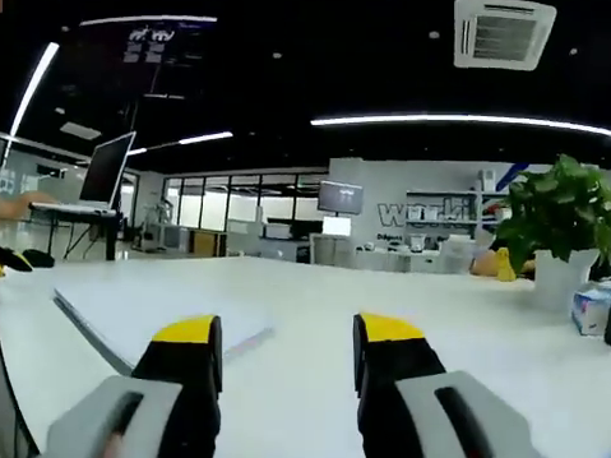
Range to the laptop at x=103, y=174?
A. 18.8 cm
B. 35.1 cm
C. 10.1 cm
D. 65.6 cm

D. 65.6 cm

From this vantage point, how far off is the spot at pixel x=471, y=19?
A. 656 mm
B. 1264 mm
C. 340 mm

B. 1264 mm

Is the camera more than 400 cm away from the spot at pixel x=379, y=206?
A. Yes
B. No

A. Yes

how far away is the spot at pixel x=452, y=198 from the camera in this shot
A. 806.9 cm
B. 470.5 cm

B. 470.5 cm

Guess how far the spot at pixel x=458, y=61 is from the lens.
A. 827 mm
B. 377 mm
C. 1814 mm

C. 1814 mm

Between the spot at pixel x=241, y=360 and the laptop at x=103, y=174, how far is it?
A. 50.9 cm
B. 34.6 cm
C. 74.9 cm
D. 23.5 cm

C. 74.9 cm

